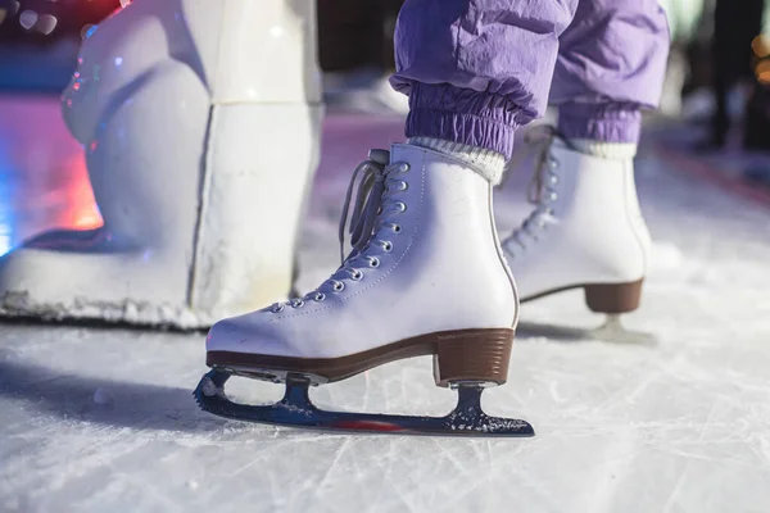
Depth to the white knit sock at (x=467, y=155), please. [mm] approximately 1059 mm
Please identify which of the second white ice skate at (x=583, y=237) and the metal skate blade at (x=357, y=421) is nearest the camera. the metal skate blade
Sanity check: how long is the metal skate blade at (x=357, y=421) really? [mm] approximately 283 mm
